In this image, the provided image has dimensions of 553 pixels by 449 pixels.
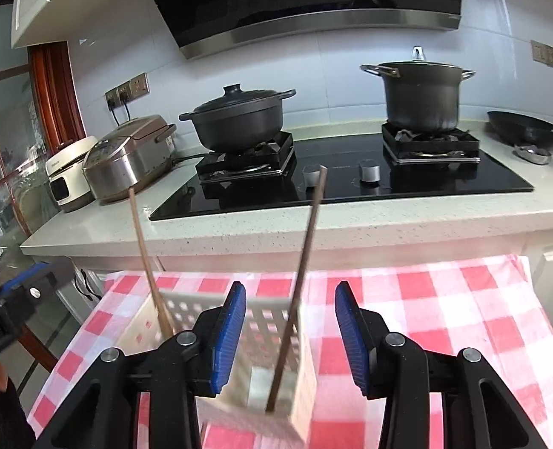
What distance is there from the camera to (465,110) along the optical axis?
2.294 feet

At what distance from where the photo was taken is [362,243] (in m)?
0.364

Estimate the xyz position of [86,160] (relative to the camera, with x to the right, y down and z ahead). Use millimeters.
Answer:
(-613, -205, 666)

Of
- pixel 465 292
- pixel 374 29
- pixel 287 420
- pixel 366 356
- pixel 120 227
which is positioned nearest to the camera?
pixel 366 356

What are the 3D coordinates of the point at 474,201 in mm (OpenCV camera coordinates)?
(323, -39, 340)

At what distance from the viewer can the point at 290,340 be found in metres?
0.181

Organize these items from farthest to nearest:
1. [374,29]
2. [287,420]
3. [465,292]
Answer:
[374,29], [465,292], [287,420]

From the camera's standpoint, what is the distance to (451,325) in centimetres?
27.0

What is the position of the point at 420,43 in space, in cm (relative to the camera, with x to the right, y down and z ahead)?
(47.1, -60.7, 62.3)

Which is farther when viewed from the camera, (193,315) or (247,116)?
(247,116)

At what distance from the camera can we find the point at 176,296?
0.225 m

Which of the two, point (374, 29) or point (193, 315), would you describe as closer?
point (193, 315)

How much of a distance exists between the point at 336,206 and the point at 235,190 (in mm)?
233

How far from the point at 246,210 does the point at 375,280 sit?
0.808ft

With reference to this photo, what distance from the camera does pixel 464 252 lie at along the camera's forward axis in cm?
34.9

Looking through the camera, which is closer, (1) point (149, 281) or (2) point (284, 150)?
(1) point (149, 281)

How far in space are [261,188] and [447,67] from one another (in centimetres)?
47.5

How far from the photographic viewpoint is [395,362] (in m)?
0.066

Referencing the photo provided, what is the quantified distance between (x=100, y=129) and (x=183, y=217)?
962 mm

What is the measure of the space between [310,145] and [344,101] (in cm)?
22.4

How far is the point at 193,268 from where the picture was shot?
1.586 feet

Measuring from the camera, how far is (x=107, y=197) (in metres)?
0.697

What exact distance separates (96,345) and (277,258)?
368 millimetres
